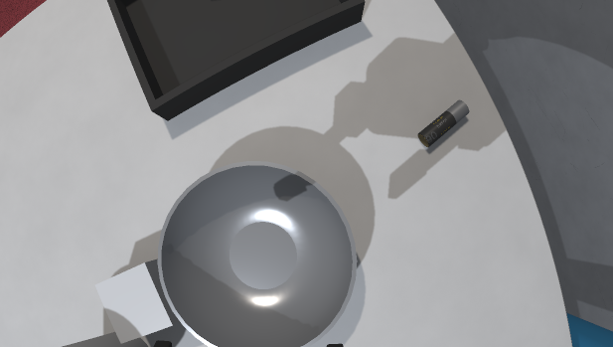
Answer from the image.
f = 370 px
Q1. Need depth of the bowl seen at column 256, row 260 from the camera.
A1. 29 centimeters.

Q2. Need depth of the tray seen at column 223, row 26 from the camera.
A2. 31 centimeters.

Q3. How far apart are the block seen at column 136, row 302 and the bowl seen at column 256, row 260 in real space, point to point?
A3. 10 centimeters.

